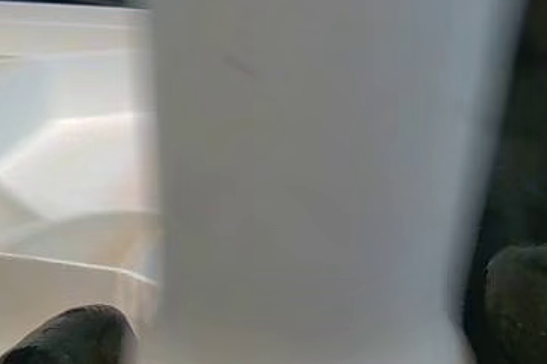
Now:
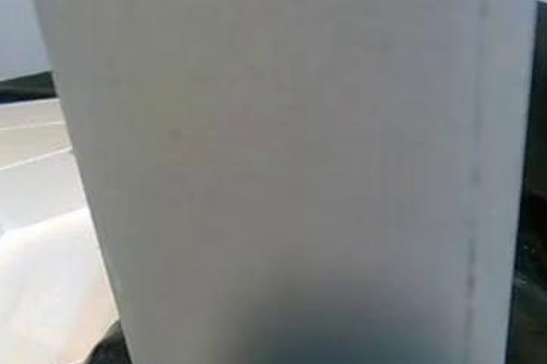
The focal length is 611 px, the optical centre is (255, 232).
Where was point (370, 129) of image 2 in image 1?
out of view
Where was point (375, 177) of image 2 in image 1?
out of view
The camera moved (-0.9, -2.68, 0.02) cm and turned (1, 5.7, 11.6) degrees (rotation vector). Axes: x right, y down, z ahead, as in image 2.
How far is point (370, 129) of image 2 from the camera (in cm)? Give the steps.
In image 1: out of view, so can't triangulate
Depth by eye ≈ 4.8 cm
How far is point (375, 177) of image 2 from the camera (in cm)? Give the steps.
In image 1: out of view, so can't triangulate
Depth by eye ≈ 4.9 cm
